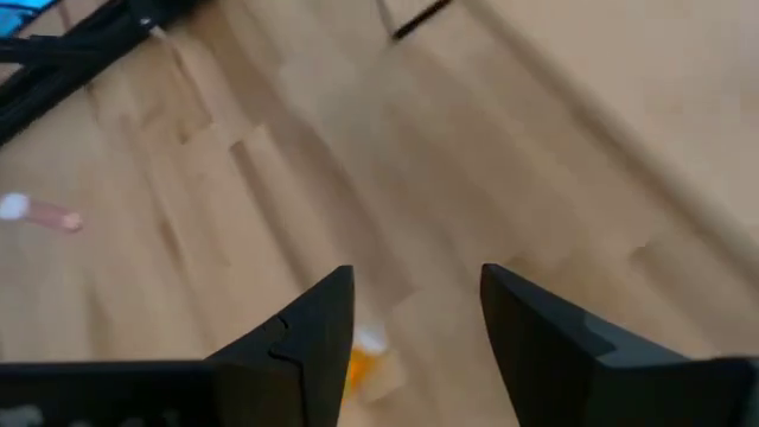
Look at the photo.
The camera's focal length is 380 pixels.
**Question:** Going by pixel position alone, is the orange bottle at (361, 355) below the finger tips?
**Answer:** yes

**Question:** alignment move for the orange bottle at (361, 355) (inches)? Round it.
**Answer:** left by 1 and down by 6

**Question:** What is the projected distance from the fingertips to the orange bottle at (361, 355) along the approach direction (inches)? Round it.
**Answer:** 6

